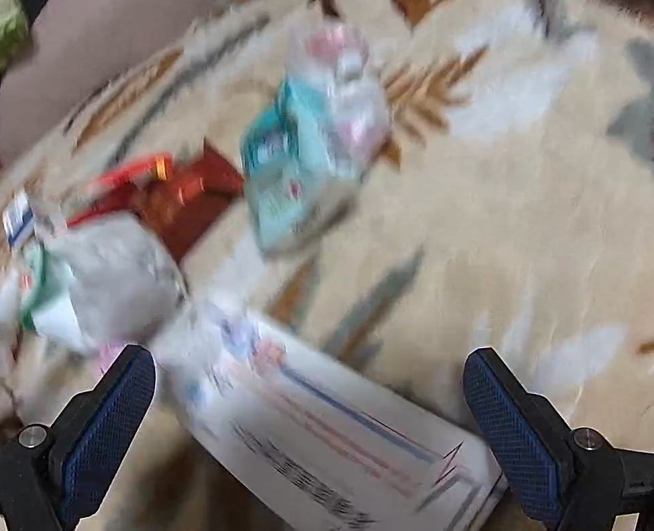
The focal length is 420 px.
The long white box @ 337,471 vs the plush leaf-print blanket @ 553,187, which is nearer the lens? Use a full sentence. When the long white box @ 337,471 and the plush leaf-print blanket @ 553,187 are compared by distance to the camera, the closer is the long white box.
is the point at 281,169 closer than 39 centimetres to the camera yes
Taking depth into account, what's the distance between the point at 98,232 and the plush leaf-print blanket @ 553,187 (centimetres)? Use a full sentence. From the point at 98,232 to the plush leaf-print blanket @ 553,187 it is 19.7 centimetres.
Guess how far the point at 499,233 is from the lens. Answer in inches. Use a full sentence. The camera sees the point at 499,233 at a depth of 5.7 inches.
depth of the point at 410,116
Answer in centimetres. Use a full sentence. The range from the camera to the point at 410,116 is 20.3 centimetres.
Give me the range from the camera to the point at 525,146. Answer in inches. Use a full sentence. The estimated depth of the point at 525,146 from the camera is 6.4 inches.
